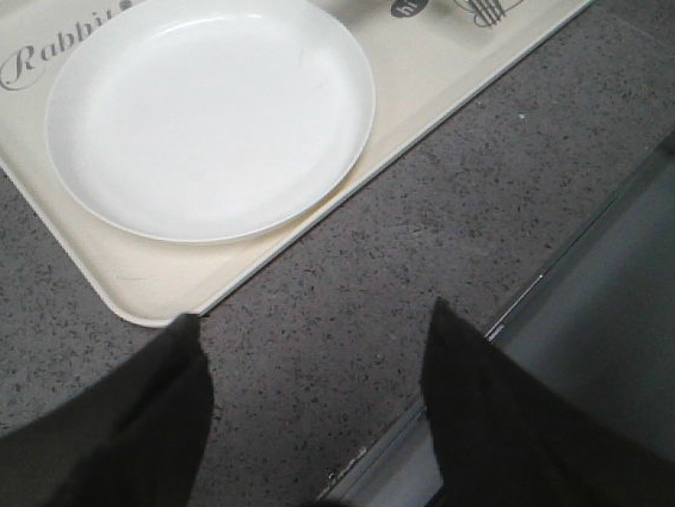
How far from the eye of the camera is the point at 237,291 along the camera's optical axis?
29.6 cm

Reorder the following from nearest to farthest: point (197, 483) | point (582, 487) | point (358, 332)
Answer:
point (582, 487) < point (197, 483) < point (358, 332)

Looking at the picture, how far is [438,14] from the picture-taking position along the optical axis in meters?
0.378

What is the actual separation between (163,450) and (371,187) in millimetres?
245

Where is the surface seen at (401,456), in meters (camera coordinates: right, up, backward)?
(0.028, -0.088, -0.262)

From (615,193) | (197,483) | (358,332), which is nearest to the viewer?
(197,483)

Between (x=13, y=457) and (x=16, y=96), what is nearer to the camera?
(x=13, y=457)

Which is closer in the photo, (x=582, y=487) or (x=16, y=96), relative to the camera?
(x=582, y=487)

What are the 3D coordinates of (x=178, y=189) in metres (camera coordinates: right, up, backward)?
(-0.088, 0.035, -0.318)

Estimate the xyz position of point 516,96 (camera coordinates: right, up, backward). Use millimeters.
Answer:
(107, 94, -349)

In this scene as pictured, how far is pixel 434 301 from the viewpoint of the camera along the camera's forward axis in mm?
291

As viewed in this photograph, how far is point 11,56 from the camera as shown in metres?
0.368

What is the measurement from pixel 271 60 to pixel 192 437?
11.70 inches

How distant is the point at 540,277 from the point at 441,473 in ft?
0.674

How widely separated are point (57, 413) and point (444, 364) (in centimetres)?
6.7

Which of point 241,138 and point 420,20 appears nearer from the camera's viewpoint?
point 241,138

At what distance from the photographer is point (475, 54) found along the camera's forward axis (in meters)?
0.362

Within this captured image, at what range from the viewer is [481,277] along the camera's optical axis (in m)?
0.297

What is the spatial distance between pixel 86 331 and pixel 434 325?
8.74 inches

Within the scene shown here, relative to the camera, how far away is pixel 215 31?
0.370m

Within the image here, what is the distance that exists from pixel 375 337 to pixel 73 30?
0.936 feet

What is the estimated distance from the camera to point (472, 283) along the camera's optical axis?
0.296 metres

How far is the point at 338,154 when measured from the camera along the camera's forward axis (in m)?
0.322
